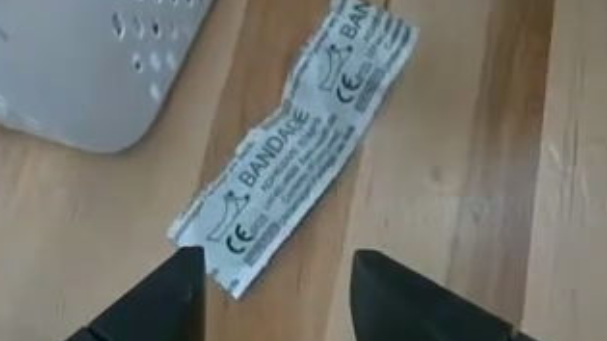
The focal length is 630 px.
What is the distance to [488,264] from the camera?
159 mm

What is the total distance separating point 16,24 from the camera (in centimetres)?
11.3

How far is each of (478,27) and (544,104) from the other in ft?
0.10

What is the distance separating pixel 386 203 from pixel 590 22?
7.5 centimetres

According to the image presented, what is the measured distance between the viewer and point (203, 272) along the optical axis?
9.8 centimetres

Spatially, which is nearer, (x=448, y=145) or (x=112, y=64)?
(x=112, y=64)

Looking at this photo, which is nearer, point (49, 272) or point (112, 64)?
point (112, 64)

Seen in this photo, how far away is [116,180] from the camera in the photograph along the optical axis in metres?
0.18

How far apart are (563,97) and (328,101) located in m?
0.06

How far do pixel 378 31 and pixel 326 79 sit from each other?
19 millimetres

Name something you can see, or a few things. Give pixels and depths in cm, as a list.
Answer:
- white basket (66,56): 13.1 cm
- white bandage packet (299,143): 17.3 cm

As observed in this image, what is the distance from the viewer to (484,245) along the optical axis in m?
0.16

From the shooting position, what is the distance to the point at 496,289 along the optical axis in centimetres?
15.6

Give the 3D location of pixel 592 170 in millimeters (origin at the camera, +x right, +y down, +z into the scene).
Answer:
(71, 0, 165)

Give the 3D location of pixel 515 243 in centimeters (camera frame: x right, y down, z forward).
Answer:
(5.1, 1.8, 16.0)

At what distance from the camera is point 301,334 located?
0.16m

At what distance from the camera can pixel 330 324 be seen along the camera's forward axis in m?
0.16
